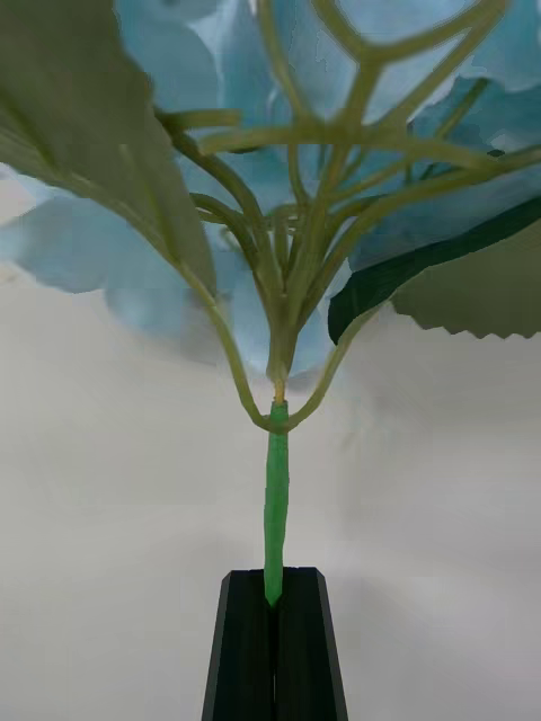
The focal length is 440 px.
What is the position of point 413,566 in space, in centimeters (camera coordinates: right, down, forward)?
(4.2, 5.8, 12.5)

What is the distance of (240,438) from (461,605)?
0.078 meters

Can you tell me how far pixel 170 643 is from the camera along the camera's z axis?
0.143m

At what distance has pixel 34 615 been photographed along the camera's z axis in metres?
0.155

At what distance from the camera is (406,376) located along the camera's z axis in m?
0.126

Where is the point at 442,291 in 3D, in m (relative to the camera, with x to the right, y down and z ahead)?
(0.048, -0.019, 0.119)

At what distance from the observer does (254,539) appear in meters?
0.137

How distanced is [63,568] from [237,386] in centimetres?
9.0

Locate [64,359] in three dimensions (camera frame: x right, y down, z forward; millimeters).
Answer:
(-70, -1, 154)

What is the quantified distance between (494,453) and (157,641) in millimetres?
121

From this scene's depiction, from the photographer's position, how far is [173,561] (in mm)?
143

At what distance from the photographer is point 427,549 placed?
0.124 metres

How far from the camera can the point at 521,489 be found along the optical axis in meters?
0.119

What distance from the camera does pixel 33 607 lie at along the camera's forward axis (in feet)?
0.509

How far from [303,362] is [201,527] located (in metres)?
0.062

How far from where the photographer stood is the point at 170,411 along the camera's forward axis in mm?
144

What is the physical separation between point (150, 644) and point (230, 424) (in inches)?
3.10

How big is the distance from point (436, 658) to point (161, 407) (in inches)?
4.29
